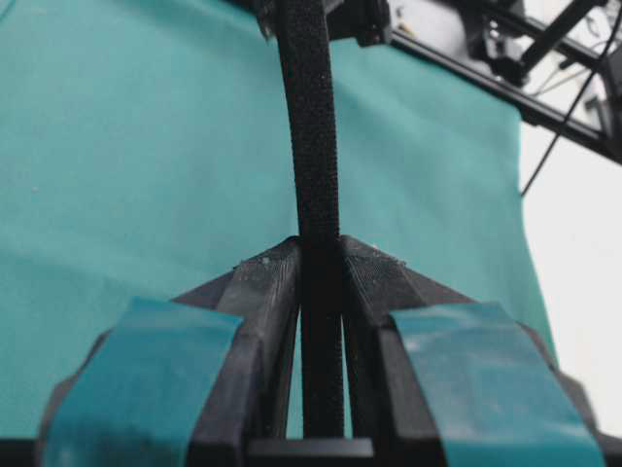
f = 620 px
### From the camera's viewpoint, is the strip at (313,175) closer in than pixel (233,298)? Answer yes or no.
No.

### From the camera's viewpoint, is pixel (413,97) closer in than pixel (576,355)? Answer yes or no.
No.

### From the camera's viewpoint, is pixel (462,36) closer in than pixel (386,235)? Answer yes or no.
No.

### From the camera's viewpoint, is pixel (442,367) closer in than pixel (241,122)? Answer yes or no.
Yes.

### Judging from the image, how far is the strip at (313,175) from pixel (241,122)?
0.332 meters.

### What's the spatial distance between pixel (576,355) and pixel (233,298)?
0.453 meters.

